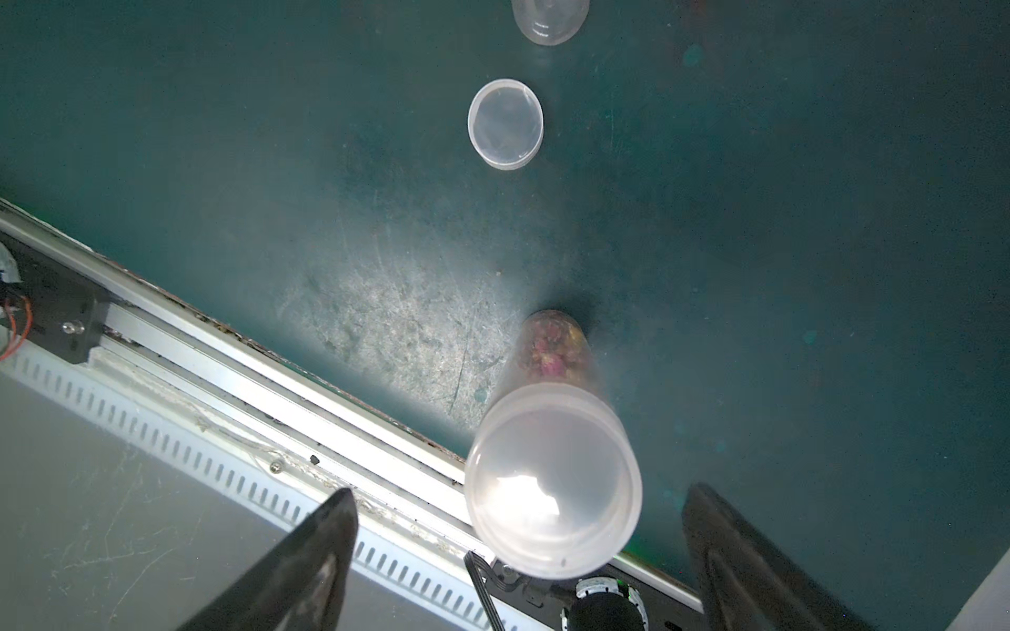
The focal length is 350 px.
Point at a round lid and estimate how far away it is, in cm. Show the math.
Location: (506, 114)
Endpoints: (467, 124), (543, 124)
Size in pixels = 543 - 467 = 76 px
Real size ≈ 5.6 cm
Depth = focal length × real size / size in pixels = 350 × 5.6 / 76 = 25.8 cm
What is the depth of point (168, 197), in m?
0.297
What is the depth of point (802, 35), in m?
0.243
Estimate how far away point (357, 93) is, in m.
0.274
